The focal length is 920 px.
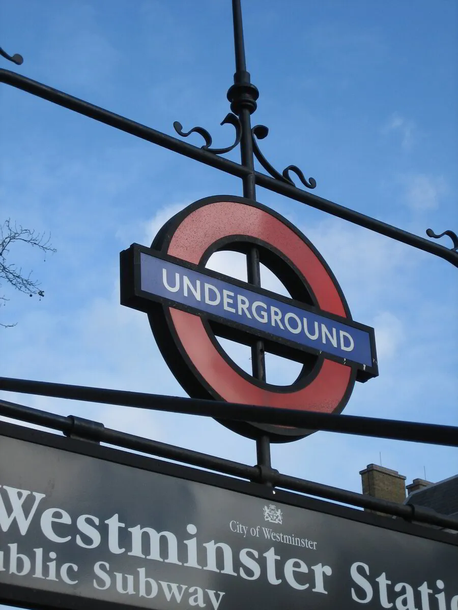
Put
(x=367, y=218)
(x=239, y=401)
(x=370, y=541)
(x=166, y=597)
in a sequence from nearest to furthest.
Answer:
(x=166, y=597), (x=370, y=541), (x=239, y=401), (x=367, y=218)

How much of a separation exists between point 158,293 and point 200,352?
36 cm

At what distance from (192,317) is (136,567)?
1734mm

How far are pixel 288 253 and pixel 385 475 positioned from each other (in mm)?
23271

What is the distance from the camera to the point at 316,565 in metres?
3.18

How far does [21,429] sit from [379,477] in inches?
997

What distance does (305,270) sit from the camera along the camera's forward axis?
5.23 m

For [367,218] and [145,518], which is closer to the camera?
[145,518]

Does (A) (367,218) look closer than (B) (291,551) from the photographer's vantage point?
No

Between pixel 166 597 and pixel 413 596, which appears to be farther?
pixel 413 596

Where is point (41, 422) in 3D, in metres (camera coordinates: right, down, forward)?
(-0.61, 0.38, 3.00)

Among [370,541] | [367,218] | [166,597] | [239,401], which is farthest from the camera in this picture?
[367,218]

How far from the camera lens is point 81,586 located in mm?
2707

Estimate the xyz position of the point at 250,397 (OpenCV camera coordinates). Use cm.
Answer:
(10, 44, 441)

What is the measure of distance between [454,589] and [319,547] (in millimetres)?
660

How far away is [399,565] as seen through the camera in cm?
341

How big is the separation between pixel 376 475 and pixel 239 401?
23.8 metres

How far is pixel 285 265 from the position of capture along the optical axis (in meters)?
5.16

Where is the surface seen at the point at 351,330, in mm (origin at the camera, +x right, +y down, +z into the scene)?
(670, 140, 5016)

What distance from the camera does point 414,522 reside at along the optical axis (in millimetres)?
3957

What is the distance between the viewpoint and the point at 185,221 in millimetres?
4750

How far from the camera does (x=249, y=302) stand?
4.55 metres

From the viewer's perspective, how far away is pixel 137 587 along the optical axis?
2812mm
